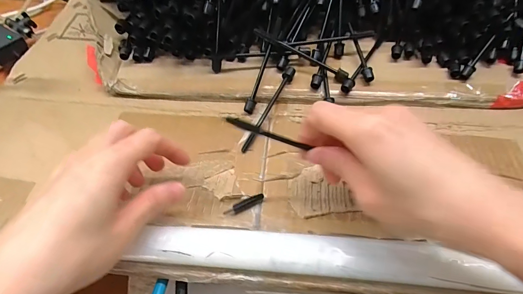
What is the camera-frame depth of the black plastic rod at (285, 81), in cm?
30.8
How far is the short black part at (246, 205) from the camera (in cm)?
25.4
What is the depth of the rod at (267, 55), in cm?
32.4
